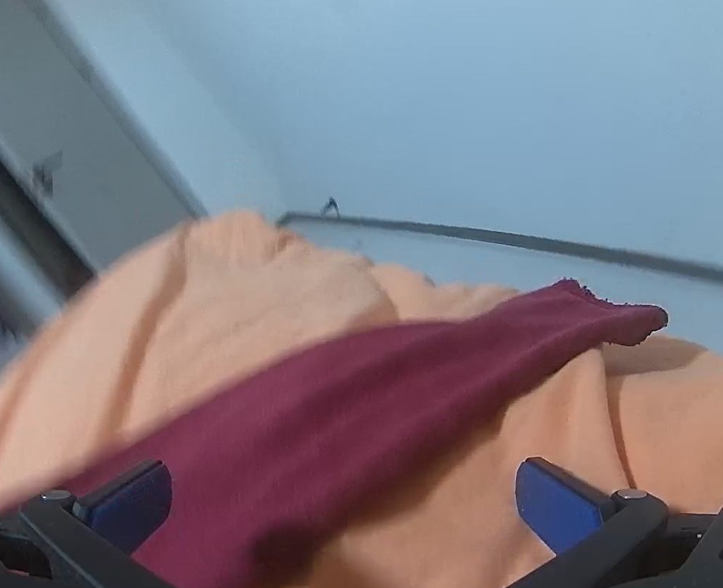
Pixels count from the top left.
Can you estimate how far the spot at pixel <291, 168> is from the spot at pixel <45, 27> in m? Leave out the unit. 1.57
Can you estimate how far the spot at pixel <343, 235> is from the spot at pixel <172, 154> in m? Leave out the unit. 1.07
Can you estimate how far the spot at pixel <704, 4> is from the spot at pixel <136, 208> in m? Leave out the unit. 2.39
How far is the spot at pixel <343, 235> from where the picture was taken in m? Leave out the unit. 2.44
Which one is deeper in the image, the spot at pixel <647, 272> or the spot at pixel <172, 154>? spot at pixel <172, 154>
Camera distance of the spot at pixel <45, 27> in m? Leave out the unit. 2.16
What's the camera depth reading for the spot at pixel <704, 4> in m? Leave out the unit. 0.67
